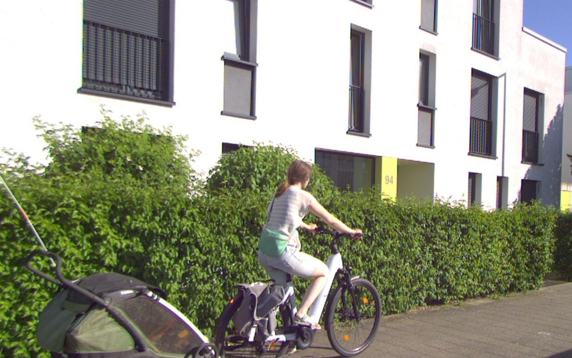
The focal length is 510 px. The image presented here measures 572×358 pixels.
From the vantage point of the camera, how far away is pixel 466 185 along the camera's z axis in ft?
45.9

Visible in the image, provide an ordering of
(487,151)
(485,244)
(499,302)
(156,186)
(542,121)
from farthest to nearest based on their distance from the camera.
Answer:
(542,121)
(487,151)
(485,244)
(499,302)
(156,186)

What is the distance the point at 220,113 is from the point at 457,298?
201 inches

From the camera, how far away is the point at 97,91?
321 inches

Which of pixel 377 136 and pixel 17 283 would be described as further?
pixel 377 136

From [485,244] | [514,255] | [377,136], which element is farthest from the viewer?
[377,136]

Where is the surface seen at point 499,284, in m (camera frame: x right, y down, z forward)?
(3.65, 1.73, 8.45)

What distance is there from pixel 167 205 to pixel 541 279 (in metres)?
7.56

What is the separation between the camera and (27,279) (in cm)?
418

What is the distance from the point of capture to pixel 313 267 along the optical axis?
4.27 metres

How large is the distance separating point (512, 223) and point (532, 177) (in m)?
8.98

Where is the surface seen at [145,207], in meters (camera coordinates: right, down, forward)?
(-1.24, 0.25, 4.68)

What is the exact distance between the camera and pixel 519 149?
15780mm

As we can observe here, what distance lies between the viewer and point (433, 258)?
748 cm

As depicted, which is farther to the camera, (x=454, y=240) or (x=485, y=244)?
(x=485, y=244)

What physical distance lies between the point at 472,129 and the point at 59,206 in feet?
41.5

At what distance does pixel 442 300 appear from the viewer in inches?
308

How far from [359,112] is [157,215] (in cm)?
786

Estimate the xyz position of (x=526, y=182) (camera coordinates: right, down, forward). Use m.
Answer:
(7.89, 0.09, 16.38)

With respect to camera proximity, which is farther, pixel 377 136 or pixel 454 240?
pixel 377 136

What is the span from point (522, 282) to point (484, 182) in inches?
235

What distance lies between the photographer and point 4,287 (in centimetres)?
412

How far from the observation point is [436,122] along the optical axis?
13259mm
